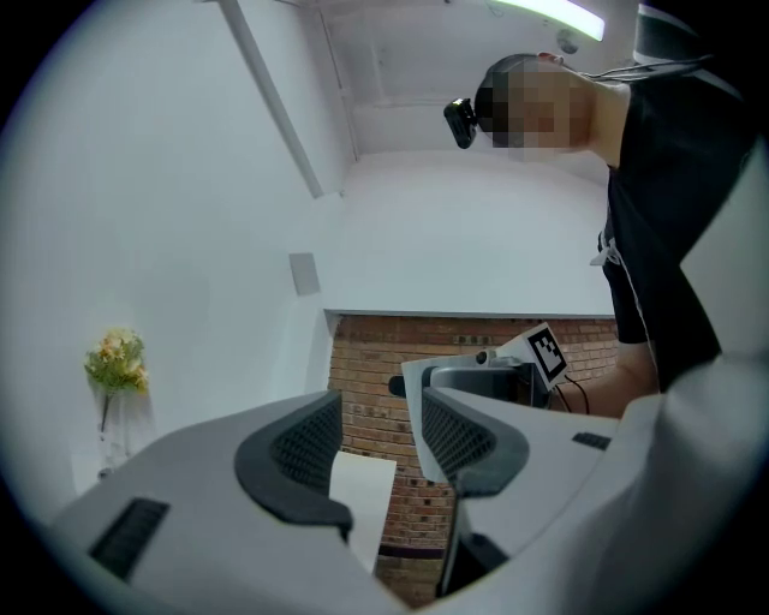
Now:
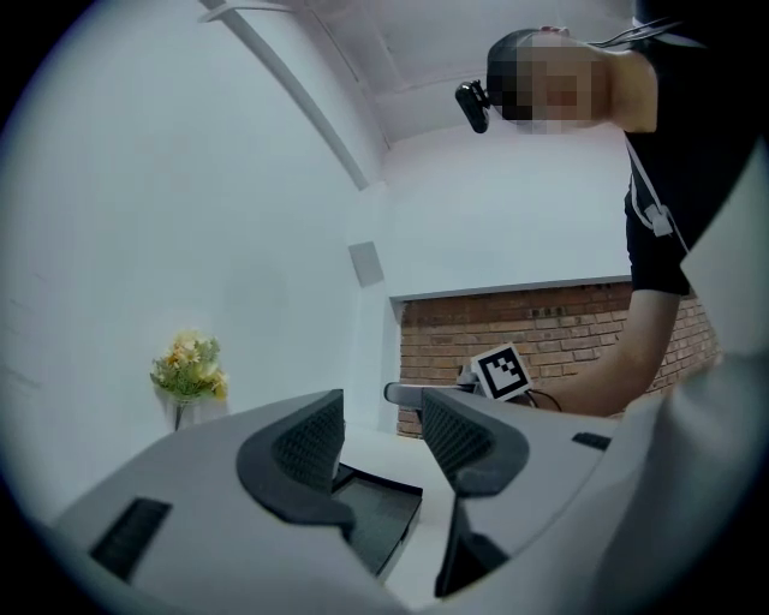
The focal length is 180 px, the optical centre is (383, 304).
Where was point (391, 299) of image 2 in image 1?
[325, 311]
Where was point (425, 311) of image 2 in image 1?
[358, 327]
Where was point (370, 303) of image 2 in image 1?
[303, 313]
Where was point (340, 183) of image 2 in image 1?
[293, 189]
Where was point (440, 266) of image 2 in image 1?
[375, 285]
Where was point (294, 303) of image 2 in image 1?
[222, 307]
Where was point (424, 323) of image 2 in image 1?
[356, 338]
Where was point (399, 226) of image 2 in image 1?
[346, 240]
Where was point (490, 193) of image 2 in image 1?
[438, 222]
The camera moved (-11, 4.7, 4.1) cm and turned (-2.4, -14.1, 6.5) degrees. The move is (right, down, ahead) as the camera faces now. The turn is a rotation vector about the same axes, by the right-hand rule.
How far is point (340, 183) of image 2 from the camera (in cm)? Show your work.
In image 1: (293, 189)
Lens distortion: too large to triangulate
Estimated depth: about 86.5 cm
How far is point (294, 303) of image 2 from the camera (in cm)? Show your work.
In image 1: (222, 307)
Lens distortion: too large to triangulate
Estimated depth: about 58.1 cm
